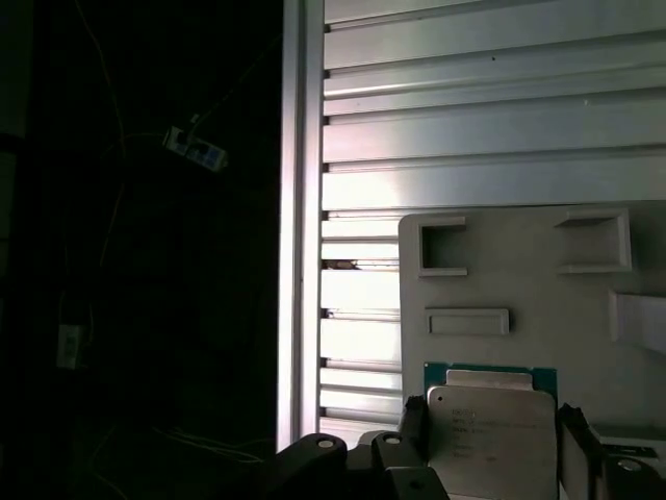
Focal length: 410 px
When you look at this picture and think about how far things are from the camera, which would you say is nearer, the ribbed metal table at (468,125) or the cpu at (489,423)?
Answer:
the cpu
For this image, determine the depth of the grey tray at (520,282). Give it in centimeters.
Answer:
approximately 27.9 cm
How long would a straight line from the ribbed metal table at (468,125) to the cpu at (489,423) be in centimeters?
Answer:
approximately 22.2 cm
How far is the spot at (379,186) from me, looking through this camera in centimeters?
Answer:
approximately 32.1 cm
Estimate the distance between the camera and the spot at (460,465). Give it in centimeters.
Answer:
approximately 15.7 cm
